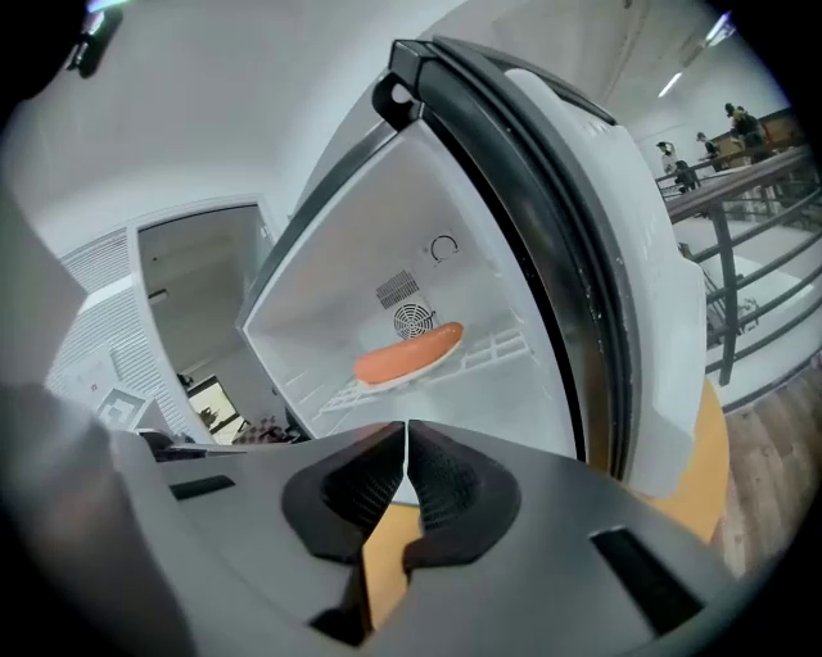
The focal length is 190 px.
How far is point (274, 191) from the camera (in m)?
1.18
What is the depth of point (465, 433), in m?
0.09
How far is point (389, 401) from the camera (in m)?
0.48
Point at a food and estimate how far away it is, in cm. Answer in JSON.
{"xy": [394, 361], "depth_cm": 24.5}
